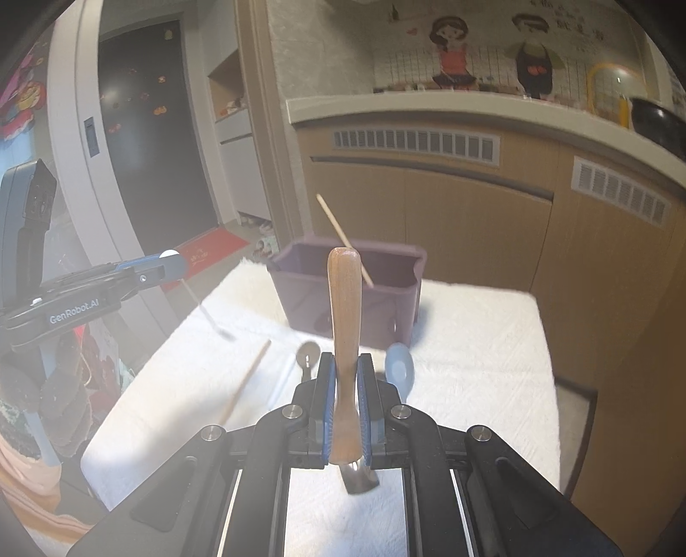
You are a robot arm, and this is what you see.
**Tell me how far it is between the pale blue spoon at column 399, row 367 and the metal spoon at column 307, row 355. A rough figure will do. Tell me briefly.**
Best guess: 12 cm.

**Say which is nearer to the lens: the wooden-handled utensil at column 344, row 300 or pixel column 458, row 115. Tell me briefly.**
Looks like the wooden-handled utensil at column 344, row 300.

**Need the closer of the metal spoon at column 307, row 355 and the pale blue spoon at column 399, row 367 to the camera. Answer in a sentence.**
Pretty sure it's the pale blue spoon.

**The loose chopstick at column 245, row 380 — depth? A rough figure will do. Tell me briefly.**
Roughly 32 cm.

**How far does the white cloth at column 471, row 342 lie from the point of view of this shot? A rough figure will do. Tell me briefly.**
About 32 cm.

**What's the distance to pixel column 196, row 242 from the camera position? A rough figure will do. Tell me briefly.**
Somewhere near 208 cm.

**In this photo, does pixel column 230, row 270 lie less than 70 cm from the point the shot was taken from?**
Nope

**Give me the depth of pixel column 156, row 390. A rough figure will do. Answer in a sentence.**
Pixel column 156, row 390 sits about 30 cm away.

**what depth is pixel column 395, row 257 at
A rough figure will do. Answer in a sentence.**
It's roughly 33 cm from the lens.

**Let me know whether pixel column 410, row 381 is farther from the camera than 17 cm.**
Yep

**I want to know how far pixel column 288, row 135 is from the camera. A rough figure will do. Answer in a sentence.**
The depth is 93 cm.

